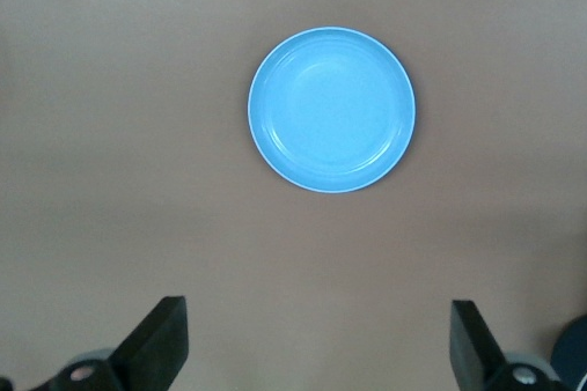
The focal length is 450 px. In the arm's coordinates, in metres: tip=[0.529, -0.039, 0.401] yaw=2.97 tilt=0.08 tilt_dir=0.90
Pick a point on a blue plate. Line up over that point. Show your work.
Blue plate: at (330, 93)
Spot straight below the gripper: (353, 135)
Offset right in the picture ≈ -0.027 m
Offset up in the picture ≈ 0.052 m
Picture right, in the arm's axes = (cos(yaw), sin(yaw)) = (cos(2.97), sin(2.97)) = (-0.985, 0.171)
Picture up, in the arm's axes = (-sin(yaw), cos(yaw)) = (-0.171, -0.985)
Move = offset right · picture right + offset up · picture up = -0.027 · (-0.985, 0.171) + 0.052 · (-0.171, -0.985) = (0.018, -0.056) m
Goal = tip + move = (0.529, -0.039) + (0.018, -0.056) = (0.547, -0.095) m
Length of the move = √(0.018² + (-0.056)²) = 0.059 m
Lined up to begin with (within 0.02 m)? 0.059 ≥ 0.02, so no
